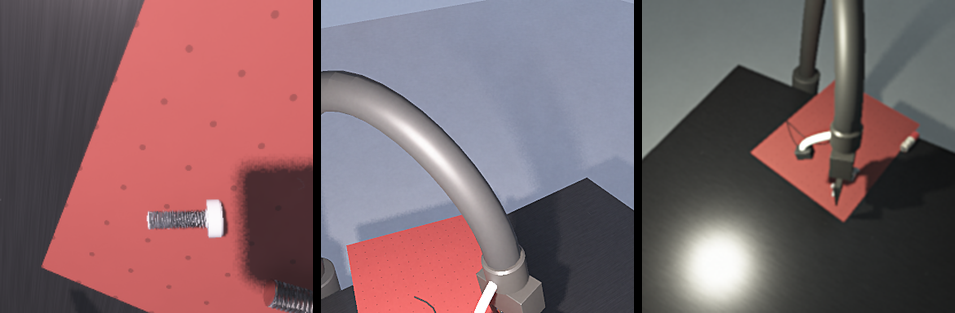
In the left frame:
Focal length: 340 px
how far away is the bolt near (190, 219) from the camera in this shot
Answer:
It's roughly 13.6 cm from the lens.
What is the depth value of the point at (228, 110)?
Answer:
Depth: 12.8 cm.
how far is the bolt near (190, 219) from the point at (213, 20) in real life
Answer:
Just about 7.3 cm.
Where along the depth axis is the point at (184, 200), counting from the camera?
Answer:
The camera is 14.4 cm from the point at (184, 200).
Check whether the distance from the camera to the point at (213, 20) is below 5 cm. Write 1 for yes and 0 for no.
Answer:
0
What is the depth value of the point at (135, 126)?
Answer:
Looks like 13.3 cm.
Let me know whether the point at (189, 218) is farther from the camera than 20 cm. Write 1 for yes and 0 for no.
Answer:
0
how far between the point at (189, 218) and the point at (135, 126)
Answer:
approx 4.2 cm
